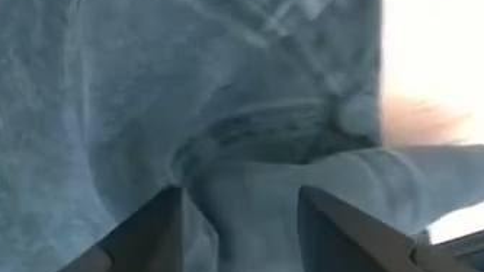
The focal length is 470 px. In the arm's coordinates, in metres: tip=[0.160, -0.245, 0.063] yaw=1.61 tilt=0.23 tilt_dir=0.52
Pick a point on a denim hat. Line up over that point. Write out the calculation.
Denim hat: at (240, 204)
Where the gripper would land: (210, 89)
Gap right in the picture ≈ 0.005 m
Gap up in the picture ≈ -0.021 m
Picture right, in the arm's axes = (cos(yaw), sin(yaw)) = (cos(1.61), sin(1.61)) = (-0.039, 0.999)
Picture up, in the arm's axes = (-sin(yaw), cos(yaw)) = (-0.999, -0.039)
Move = gap right * picture right + gap up * picture up = 0.005 * (-0.039, 0.999) + (-0.021) * (-0.999, -0.039) = (0.021, 0.006) m
New position = tip + move = (0.160, -0.245) + (0.021, 0.006) = (0.181, -0.239) m
Distance to move = sqrt(0.021^2 + 0.006^2) = 0.022 m
Lined up to begin with (within 0.02 m)? 0.022 >= 0.02, so no
